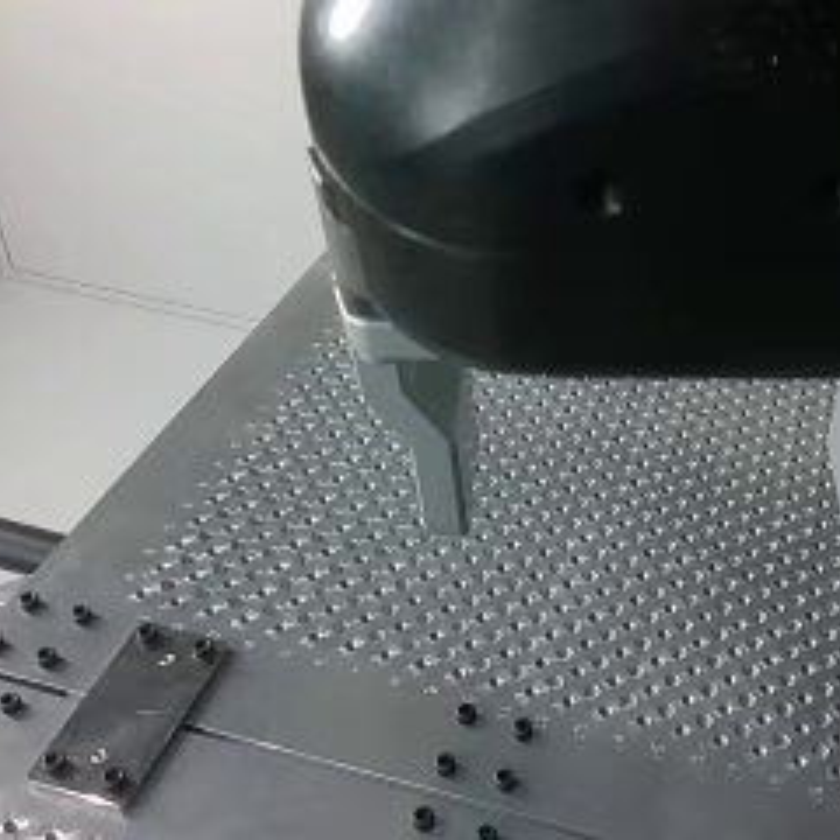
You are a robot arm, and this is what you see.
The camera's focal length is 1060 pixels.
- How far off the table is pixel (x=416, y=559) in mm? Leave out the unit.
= 0
